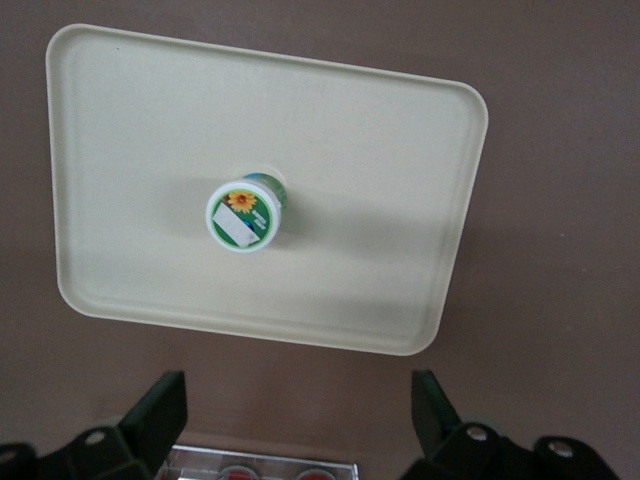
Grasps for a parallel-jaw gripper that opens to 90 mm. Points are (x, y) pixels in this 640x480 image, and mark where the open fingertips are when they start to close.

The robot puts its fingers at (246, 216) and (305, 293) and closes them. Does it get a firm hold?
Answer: No

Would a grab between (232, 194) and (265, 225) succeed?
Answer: No

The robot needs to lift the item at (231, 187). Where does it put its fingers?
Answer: [[212, 177], [284, 241]]

